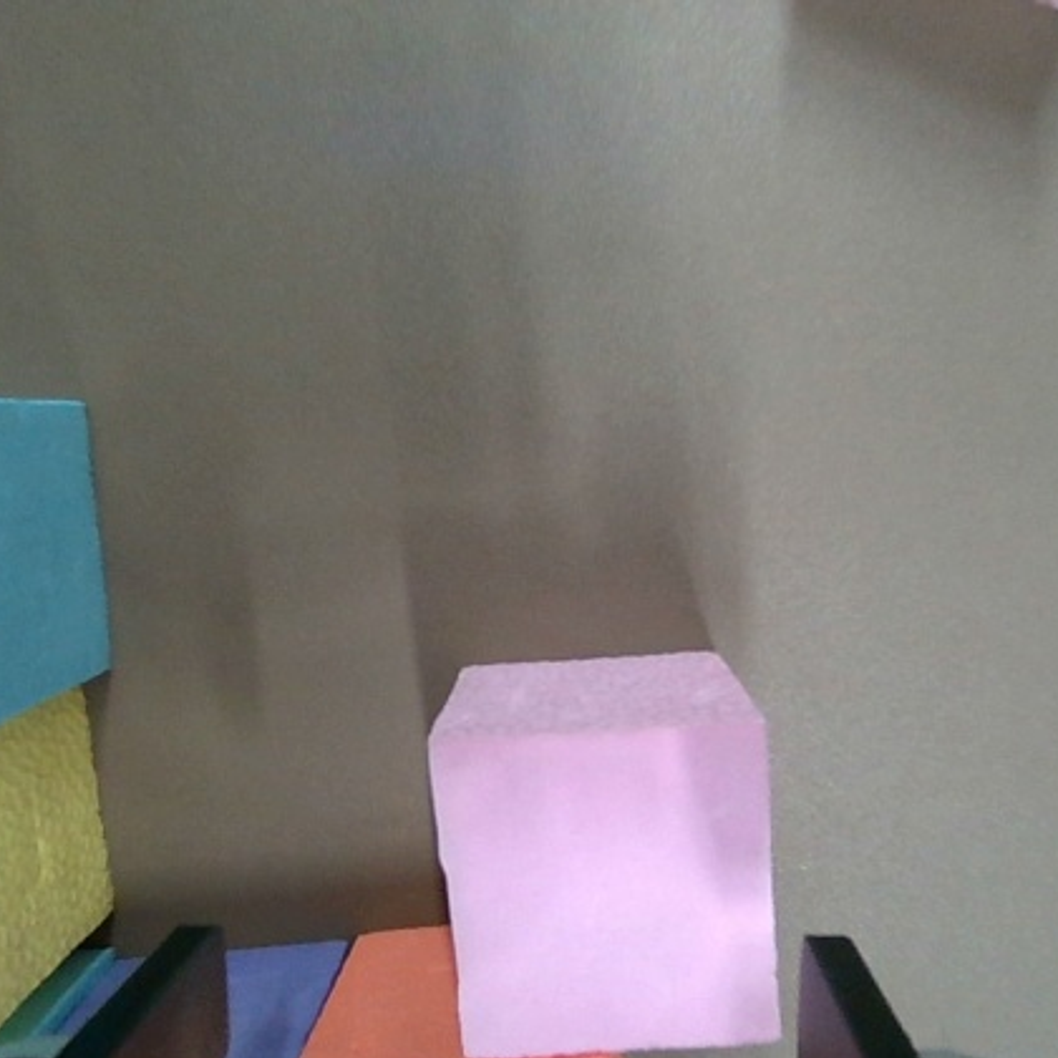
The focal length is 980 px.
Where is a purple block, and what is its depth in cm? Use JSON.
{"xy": [600, 782], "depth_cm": 15.6}
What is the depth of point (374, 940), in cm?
23.1
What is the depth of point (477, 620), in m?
0.224
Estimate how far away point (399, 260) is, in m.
0.210
